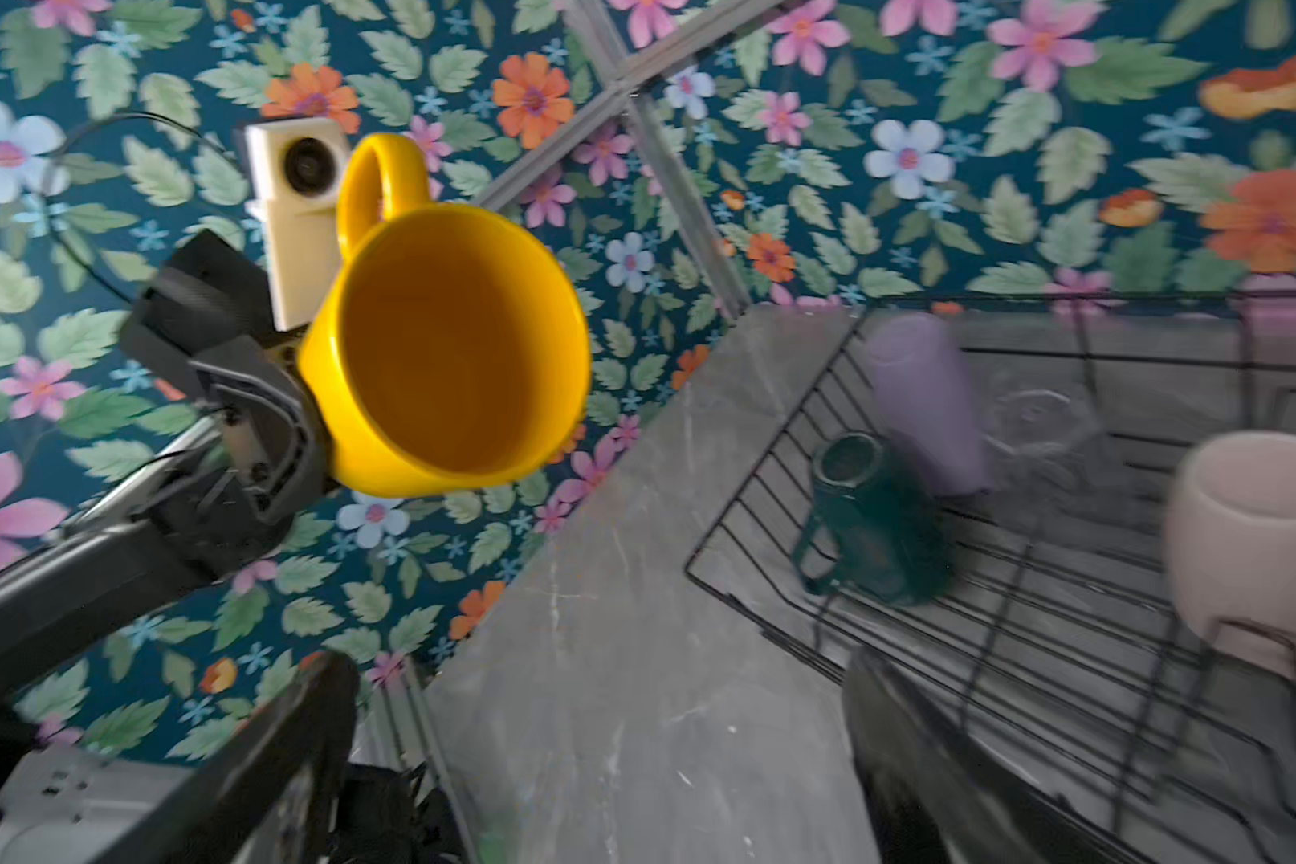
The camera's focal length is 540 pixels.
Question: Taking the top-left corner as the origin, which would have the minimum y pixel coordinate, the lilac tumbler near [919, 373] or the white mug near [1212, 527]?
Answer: the lilac tumbler

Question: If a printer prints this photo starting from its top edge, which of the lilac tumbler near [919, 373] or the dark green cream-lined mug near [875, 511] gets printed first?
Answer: the lilac tumbler

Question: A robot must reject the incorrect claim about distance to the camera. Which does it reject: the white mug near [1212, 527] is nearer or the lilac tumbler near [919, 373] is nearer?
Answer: the lilac tumbler is nearer

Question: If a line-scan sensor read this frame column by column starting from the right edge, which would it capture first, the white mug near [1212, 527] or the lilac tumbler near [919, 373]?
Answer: the white mug

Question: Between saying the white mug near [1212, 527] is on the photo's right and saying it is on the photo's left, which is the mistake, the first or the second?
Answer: the second

